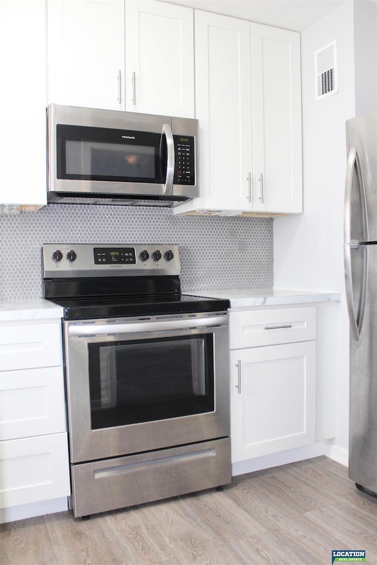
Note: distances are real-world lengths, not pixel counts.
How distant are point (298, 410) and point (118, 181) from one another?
1478 millimetres

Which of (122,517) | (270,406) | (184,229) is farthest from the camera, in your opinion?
(184,229)

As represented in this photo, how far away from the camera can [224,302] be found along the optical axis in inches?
87.5

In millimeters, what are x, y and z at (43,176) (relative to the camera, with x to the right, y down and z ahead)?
(-665, -487, 2186)

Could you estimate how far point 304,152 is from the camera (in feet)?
9.24

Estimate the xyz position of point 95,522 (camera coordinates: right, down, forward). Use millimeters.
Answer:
(-384, 993, 1974)

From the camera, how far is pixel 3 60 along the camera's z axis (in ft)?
6.89

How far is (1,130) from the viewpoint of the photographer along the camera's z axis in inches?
82.9

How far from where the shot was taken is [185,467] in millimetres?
2156

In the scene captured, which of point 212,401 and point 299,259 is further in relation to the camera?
point 299,259

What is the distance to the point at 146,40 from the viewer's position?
238cm

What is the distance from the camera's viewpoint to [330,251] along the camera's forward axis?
8.63 ft

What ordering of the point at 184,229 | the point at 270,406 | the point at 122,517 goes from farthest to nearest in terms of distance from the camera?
the point at 184,229, the point at 270,406, the point at 122,517

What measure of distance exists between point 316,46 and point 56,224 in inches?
68.7

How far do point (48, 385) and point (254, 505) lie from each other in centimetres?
104

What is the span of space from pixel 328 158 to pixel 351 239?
72 centimetres

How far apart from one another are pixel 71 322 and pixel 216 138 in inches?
50.8

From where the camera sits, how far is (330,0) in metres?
2.46

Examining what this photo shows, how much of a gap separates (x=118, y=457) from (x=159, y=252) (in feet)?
3.63

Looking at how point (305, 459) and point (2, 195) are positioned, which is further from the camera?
point (305, 459)

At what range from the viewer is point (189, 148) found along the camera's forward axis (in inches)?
96.5

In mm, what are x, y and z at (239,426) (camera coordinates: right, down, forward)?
(246, 699, 2305)

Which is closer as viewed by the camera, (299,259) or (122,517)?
(122,517)
